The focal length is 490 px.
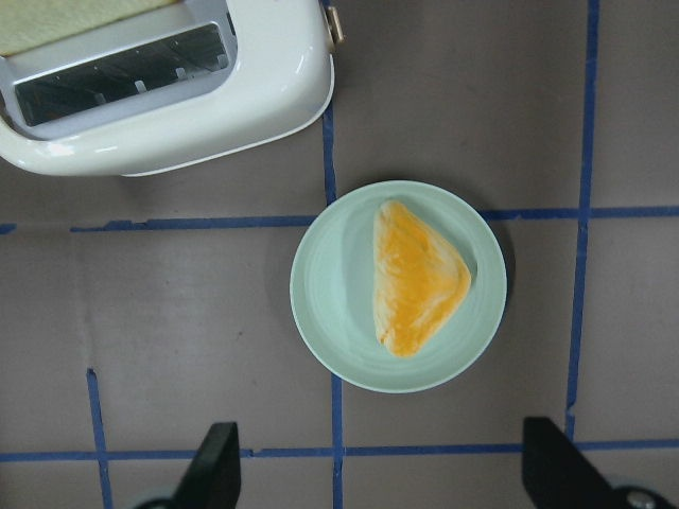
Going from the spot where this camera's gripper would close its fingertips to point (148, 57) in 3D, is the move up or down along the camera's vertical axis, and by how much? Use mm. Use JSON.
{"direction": "up", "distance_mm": 181}

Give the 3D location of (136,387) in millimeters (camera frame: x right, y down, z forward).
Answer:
(-212, 138, 496)

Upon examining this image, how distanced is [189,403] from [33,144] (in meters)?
0.30

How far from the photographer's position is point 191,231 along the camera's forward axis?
0.47 m

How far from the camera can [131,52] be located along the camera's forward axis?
294mm

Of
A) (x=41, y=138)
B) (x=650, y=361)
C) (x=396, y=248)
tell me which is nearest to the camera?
(x=41, y=138)

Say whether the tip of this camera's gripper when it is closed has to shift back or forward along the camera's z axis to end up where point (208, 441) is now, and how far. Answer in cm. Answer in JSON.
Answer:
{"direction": "back", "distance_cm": 2.8}

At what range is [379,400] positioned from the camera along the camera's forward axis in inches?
19.63

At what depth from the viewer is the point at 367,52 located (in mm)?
440

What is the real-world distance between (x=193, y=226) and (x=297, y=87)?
0.22 meters

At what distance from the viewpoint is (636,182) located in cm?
46.0

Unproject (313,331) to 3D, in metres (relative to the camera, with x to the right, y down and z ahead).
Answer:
(-0.031, 0.077, 0.469)

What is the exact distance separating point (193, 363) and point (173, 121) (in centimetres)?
27.9

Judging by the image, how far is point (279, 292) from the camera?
1.571 ft

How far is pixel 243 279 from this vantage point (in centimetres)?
47.6

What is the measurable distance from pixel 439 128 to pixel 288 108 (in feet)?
0.61

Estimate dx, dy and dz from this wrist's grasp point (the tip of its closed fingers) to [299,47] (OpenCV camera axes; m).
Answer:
(-0.038, -0.179, 0.127)

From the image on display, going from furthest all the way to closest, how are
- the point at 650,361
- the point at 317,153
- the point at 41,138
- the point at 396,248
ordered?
the point at 650,361, the point at 317,153, the point at 396,248, the point at 41,138

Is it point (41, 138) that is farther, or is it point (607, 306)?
point (607, 306)

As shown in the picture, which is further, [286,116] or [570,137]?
[570,137]

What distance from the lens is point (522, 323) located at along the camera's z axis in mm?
484

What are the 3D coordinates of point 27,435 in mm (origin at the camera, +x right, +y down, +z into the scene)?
(-331, 191, 505)

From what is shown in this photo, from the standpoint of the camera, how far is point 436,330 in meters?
0.46

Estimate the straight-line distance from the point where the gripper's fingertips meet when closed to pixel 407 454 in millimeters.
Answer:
385

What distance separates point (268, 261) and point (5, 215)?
254 millimetres

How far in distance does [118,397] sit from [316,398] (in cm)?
20.2

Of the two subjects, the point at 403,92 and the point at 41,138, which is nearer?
the point at 41,138
